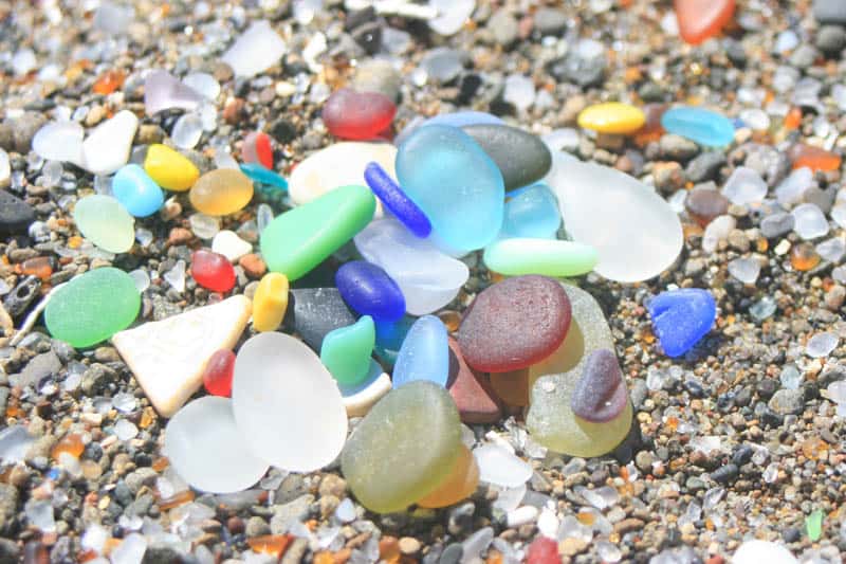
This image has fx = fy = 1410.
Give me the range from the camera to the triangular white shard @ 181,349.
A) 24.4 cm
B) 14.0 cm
A)
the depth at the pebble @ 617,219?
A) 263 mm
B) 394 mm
A)
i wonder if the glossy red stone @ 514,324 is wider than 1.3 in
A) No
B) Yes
A)
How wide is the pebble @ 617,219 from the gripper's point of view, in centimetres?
1.8 cm.
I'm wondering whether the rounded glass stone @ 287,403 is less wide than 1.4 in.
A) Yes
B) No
A)
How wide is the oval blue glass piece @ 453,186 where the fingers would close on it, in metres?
0.016 m.
